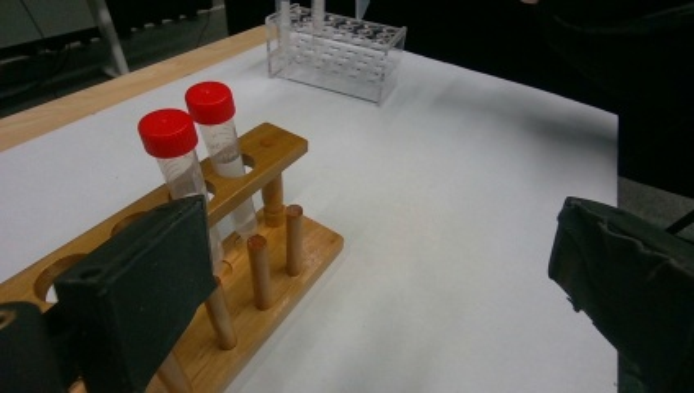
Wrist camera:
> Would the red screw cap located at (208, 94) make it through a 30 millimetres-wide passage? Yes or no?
Yes
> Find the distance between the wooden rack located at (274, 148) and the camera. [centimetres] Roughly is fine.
Roughly 21 centimetres from the viewpoint.
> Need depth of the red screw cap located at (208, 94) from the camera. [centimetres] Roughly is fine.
16 centimetres, roughly.
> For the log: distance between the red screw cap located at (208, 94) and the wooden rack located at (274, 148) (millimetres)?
Best guess: 58 millimetres.
